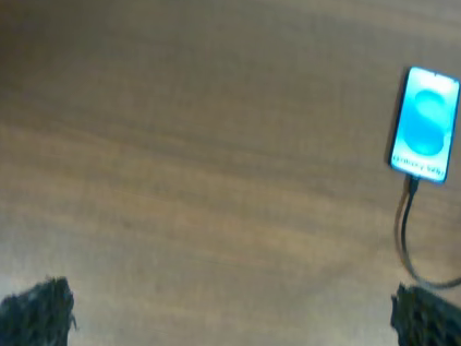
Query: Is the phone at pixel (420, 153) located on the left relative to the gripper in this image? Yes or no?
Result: no
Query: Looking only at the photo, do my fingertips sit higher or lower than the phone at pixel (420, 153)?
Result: The fingertips are lower in the photo.
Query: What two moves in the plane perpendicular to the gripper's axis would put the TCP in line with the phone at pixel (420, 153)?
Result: Move the gripper 24.0 centimetres to the right and 10.5 centimetres down.
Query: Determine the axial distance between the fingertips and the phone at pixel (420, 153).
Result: 36.1 centimetres in the pointing direction.
